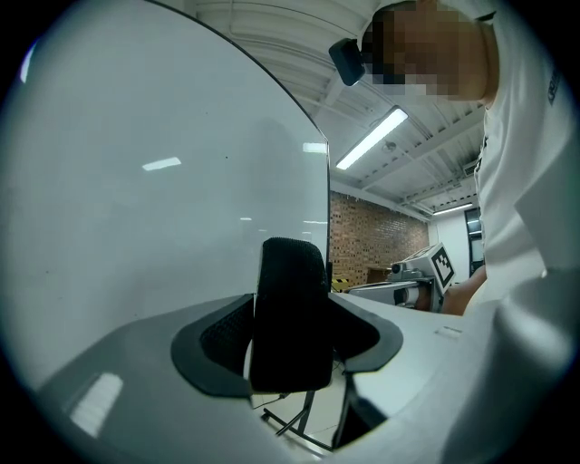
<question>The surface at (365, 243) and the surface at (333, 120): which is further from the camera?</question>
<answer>surface at (365, 243)</answer>
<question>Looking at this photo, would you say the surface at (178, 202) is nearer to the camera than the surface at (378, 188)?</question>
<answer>Yes</answer>
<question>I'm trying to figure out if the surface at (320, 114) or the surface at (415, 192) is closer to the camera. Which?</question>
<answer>surface at (320, 114)</answer>
